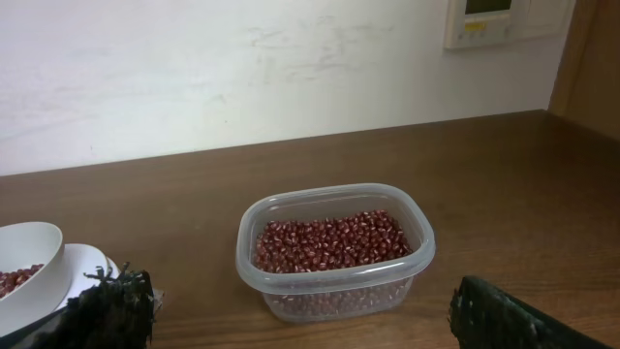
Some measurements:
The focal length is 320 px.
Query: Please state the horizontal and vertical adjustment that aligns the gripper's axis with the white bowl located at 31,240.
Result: Shift 26.3 centimeters left and 10.9 centimeters down.
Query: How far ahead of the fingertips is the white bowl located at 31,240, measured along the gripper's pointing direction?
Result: About 16.9 centimeters, forward only.
